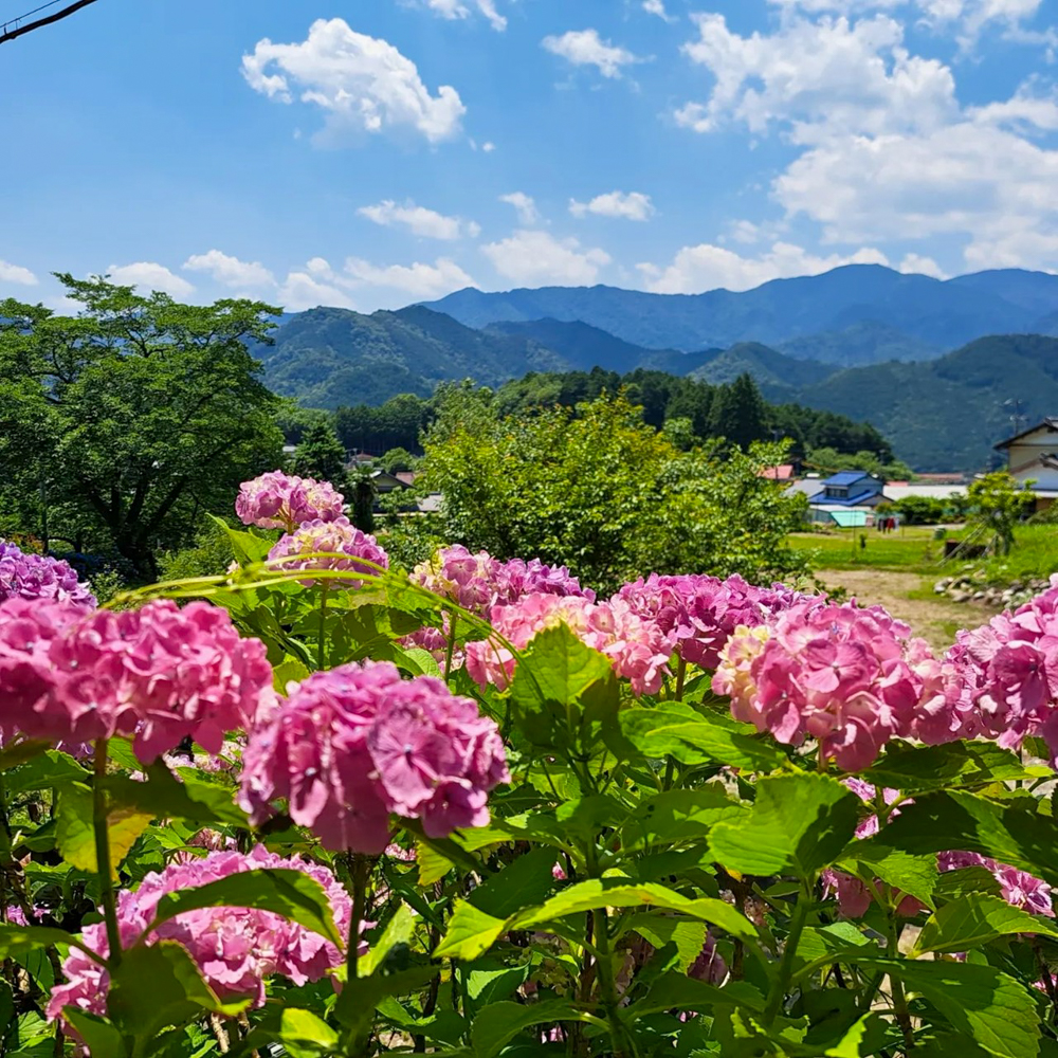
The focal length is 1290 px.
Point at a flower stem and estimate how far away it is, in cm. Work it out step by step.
Pixel: (105, 853)
Endpoints: (96, 741), (113, 965)
Apparent span = sqrt((113 - 96)**2 + (965 - 741)**2) = 225 px
Real span ~ 12.3 cm
Depth = focal length * real span / apparent span = 1290 * 12.3 / 225 = 70.5 cm
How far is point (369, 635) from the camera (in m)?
1.130
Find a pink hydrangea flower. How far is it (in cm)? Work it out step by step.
Pixel: (213, 934)
Endpoints: (64, 963), (349, 912)
Apparent span = sqrt((349 - 64)**2 + (963 - 912)**2) = 290 px
Real span ~ 19.1 cm
Depth = focal length * real span / apparent span = 1290 * 19.1 / 290 = 85.0 cm
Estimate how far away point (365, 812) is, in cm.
65.7
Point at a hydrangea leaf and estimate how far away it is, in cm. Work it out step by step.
Pixel: (260, 897)
Endpoints: (161, 897), (328, 901)
Apparent span = sqrt((328 - 161)**2 + (901 - 897)**2) = 167 px
Real span ~ 8.8 cm
Depth = focal length * real span / apparent span = 1290 * 8.8 / 167 = 68.0 cm
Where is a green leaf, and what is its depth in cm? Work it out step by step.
Pixel: (580, 900)
Endpoints: (450, 926), (748, 919)
Apparent span = sqrt((748 - 450)**2 + (926 - 919)**2) = 298 px
Real span ~ 16.0 cm
Depth = focal length * real span / apparent span = 1290 * 16.0 / 298 = 69.3 cm
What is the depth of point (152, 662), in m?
0.694
